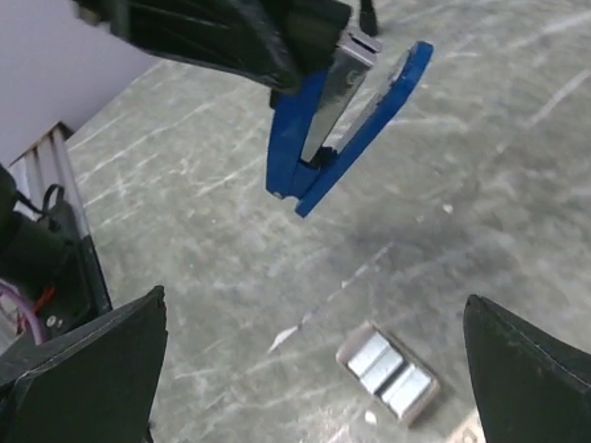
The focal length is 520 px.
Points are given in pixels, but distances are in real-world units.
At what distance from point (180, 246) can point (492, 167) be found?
26.9 cm

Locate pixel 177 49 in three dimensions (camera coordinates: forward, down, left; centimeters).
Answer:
(24.1, -7.7, 5.3)

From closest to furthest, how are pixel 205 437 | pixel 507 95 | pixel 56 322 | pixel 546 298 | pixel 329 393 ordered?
pixel 546 298, pixel 329 393, pixel 205 437, pixel 507 95, pixel 56 322

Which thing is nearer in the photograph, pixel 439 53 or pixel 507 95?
pixel 507 95

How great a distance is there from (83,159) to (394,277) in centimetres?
48.0

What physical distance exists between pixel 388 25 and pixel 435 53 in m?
0.078

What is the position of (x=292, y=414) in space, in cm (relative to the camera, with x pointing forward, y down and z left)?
(31.2, 11.8, 0.2)

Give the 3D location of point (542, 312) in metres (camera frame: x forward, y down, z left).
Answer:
(0.268, 0.049, -0.133)

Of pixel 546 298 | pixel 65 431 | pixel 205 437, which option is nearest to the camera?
pixel 65 431

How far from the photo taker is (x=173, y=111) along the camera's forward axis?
2.010 feet

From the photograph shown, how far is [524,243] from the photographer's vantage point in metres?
0.296

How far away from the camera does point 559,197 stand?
0.301 m

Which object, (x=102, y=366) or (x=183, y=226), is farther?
(x=183, y=226)

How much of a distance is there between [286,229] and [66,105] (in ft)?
1.606

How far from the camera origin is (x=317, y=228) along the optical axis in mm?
390

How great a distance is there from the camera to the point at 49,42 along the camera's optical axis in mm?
697

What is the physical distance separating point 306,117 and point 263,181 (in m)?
0.189

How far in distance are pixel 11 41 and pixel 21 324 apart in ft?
1.227

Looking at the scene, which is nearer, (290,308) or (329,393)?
(329,393)

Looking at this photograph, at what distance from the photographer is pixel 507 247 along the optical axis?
0.300 m

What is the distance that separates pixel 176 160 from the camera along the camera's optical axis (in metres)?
0.549

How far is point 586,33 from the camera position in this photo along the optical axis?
362mm

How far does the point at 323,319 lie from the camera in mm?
340
